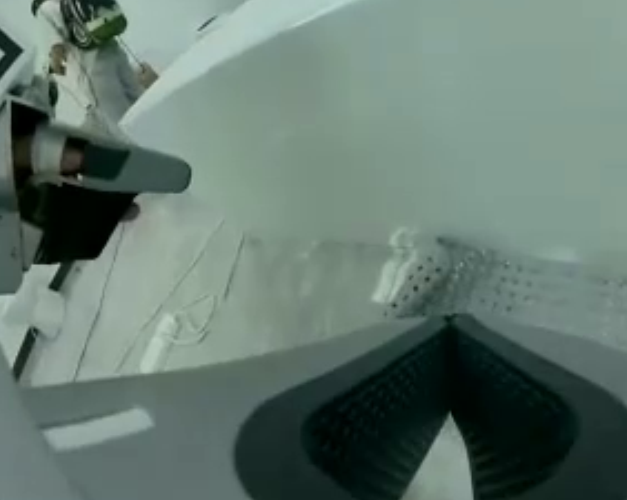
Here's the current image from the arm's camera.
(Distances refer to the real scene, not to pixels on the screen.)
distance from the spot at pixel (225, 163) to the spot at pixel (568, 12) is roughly 73 centimeters
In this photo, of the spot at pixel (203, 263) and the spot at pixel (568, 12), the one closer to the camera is the spot at pixel (568, 12).
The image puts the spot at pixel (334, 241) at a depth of 94 centimeters.
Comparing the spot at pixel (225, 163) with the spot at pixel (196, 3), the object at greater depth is the spot at pixel (196, 3).
